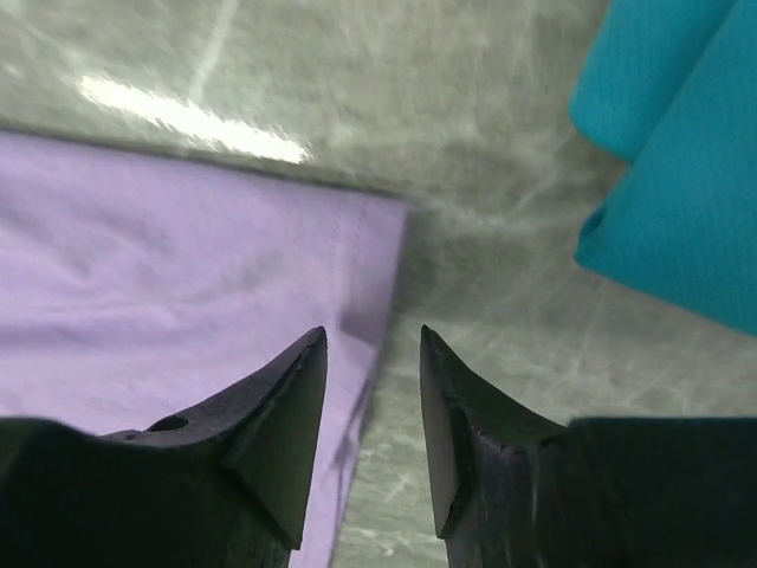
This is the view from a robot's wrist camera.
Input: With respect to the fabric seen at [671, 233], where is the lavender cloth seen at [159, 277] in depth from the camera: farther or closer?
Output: farther
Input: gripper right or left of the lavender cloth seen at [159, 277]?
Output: right
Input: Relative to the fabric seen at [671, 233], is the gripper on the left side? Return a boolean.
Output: true
